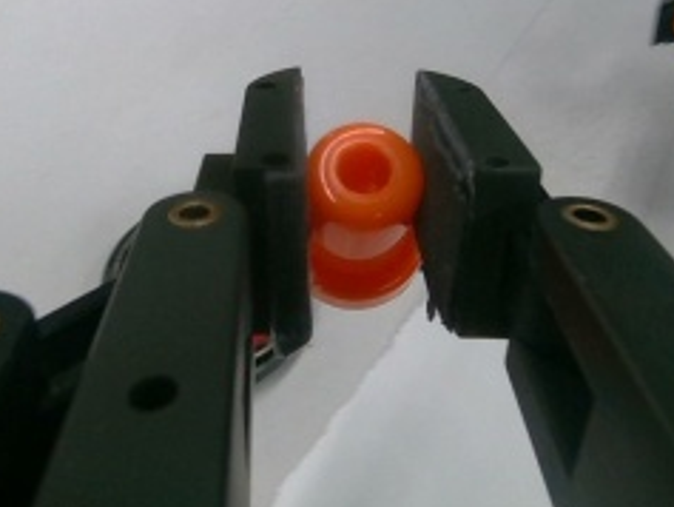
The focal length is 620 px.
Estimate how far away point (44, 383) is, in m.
0.063
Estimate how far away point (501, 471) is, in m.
0.190
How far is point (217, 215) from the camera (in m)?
0.072
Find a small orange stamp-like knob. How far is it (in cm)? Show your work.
Position in the image: (362, 163)
Edge pixels: (365, 123), (365, 306)
Size in the image = 306 − 123 = 183 px
Actual size ≈ 3.0 cm
Depth = focal length × actual size ÷ size in the image = 620 × 3.0 ÷ 183 = 10.2 cm
